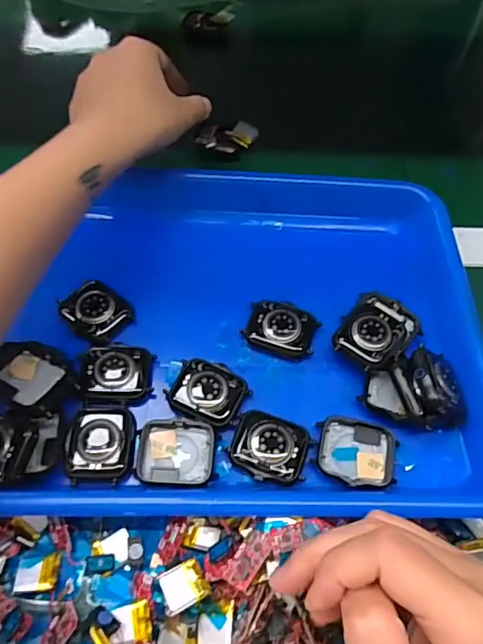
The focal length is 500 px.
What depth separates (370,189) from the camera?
39.6cm

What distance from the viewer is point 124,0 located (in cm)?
63.0

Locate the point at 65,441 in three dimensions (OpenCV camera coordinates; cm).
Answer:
(-9.9, 6.7, 28.5)

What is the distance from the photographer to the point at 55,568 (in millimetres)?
265

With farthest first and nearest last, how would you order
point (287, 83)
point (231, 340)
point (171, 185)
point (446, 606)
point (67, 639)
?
point (287, 83), point (171, 185), point (231, 340), point (67, 639), point (446, 606)

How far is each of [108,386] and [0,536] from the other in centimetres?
9.6

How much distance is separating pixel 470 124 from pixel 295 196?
5.347 ft

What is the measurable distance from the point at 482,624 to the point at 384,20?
1.950 metres

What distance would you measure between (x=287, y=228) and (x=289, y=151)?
4.987ft

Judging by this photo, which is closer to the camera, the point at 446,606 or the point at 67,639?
the point at 446,606

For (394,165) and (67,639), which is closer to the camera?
(67,639)

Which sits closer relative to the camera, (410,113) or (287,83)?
(287,83)

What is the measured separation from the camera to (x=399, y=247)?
0.377 m

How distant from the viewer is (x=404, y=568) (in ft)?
0.578

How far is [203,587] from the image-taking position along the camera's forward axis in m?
0.247

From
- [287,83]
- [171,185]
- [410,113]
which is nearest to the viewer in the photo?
[171,185]

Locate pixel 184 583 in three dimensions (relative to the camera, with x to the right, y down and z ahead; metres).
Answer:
(-0.028, 0.128, 0.248)

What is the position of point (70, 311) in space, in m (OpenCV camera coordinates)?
(-0.111, -0.007, 0.328)

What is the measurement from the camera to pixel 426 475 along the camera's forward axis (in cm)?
29.2

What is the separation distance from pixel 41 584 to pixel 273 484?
131 mm

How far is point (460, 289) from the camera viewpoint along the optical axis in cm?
33.8

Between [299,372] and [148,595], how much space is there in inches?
5.95

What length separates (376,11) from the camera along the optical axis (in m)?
1.703
